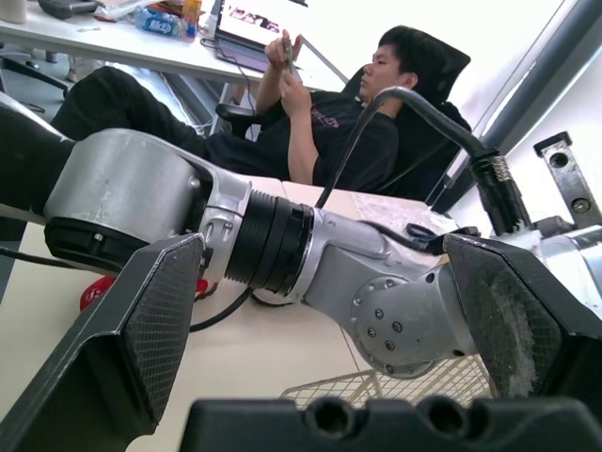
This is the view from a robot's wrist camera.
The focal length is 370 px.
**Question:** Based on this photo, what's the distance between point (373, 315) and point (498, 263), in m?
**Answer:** Approximately 0.132 m.

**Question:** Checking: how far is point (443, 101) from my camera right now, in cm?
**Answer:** Point (443, 101) sits about 105.8 cm away.

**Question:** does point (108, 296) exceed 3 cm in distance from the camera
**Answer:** Yep.

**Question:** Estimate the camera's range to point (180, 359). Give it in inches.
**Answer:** Depth: 3.4 in.

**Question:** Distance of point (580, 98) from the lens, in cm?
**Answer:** I'd estimate 89.3 cm.

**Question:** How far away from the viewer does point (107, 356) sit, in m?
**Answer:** It's roughly 0.061 m from the lens.

